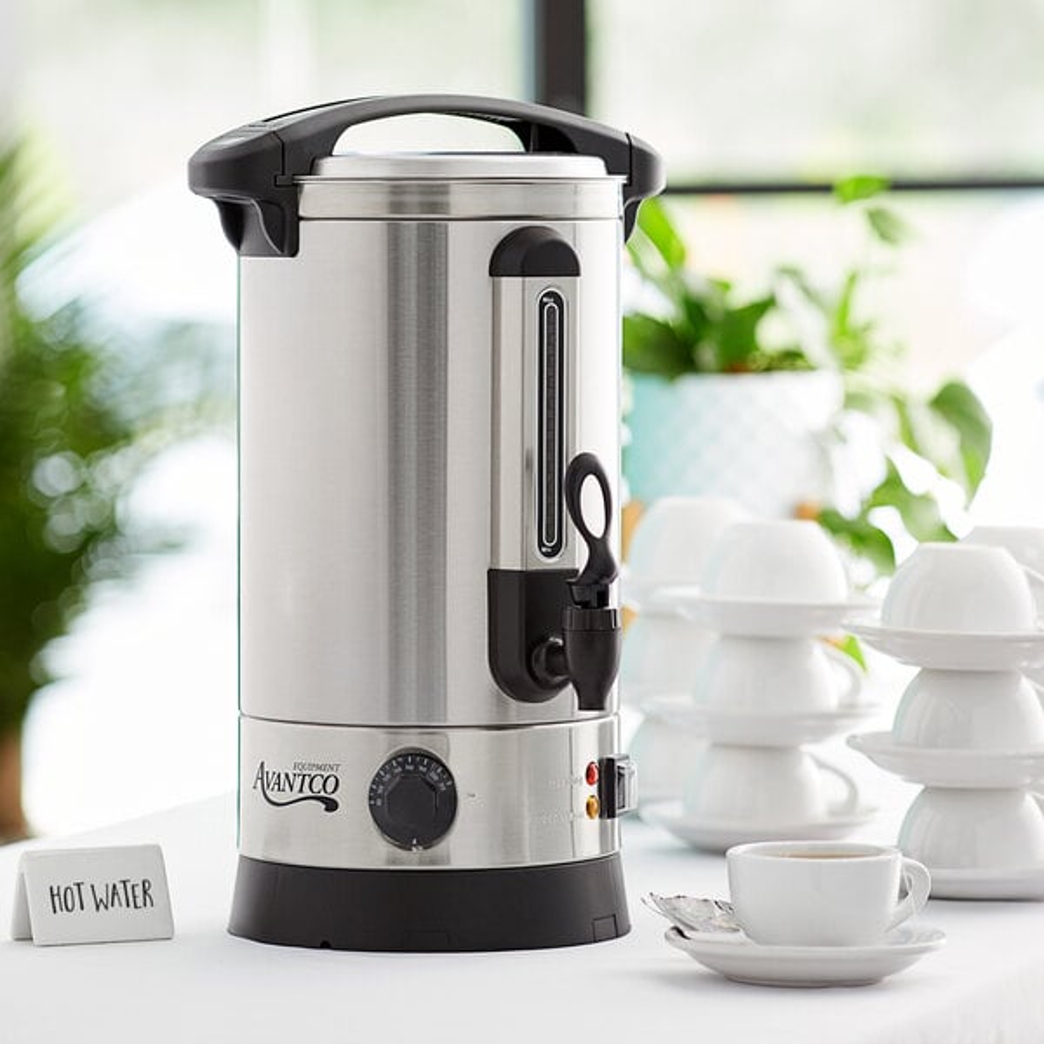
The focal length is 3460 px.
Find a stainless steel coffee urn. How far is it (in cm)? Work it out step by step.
Location: (427, 528)
Edges: (427, 96), (434, 945)
Span in pixels = √((434 - 427)² + (945 - 96)²) = 849 px
True span ≈ 47.3 cm
Depth = focal length · true span / span in pixels = 3460 · 47.3 / 849 = 192.8 cm
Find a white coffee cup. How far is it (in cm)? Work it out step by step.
Location: (823, 891)
Edges: (729, 890), (928, 893)
Span in pixels = √((928 - 729)² + (893 - 890)²) = 199 px
True span ≈ 10.6 cm
Depth = focal length · true span / span in pixels = 3460 · 10.6 / 199 = 184.3 cm
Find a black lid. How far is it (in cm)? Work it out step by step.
Location: (317, 129)
Edges: (188, 178), (644, 143)
Span in pixels = √((644 - 188)² + (178 - 143)²) = 457 px
True span ≈ 25.7 cm
Depth = focal length · true span / span in pixels = 3460 · 25.7 / 457 = 194.6 cm
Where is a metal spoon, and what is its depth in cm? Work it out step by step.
Location: (695, 914)
Edges: (642, 902), (738, 924)
Span in pixels = √((738 - 642)² + (924 - 902)²) = 98 px
True span ≈ 5.4 cm
Depth = focal length · true span / span in pixels = 3460 · 5.4 / 98 = 190.7 cm
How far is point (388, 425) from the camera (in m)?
1.922
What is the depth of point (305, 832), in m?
1.942
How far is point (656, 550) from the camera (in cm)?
245.7
